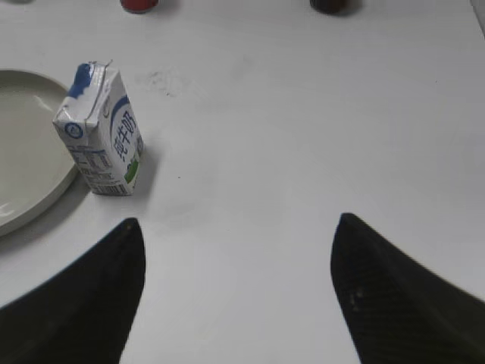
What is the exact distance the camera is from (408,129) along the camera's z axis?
40.7 cm

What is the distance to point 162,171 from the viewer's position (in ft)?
1.190

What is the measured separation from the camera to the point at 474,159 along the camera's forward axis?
15.02 inches

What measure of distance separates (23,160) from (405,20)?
1.655 ft

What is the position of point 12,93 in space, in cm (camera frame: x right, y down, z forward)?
(-24.2, -7.9, 39.2)

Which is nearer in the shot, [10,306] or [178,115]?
[10,306]

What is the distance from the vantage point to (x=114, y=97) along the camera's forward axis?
0.275m

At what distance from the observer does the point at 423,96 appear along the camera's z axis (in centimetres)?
43.7

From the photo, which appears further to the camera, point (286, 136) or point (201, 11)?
point (201, 11)

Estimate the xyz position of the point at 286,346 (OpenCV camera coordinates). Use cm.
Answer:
(3.0, 12.7, 26.7)

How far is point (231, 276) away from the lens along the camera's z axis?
29.8cm

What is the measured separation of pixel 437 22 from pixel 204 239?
0.450 metres

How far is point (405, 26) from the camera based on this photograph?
51.6cm

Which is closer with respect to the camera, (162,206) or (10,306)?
(10,306)

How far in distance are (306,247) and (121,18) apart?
40.2 centimetres

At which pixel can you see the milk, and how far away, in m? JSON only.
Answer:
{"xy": [101, 131], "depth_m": 0.258}

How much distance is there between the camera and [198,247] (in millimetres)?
313

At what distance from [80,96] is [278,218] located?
187mm
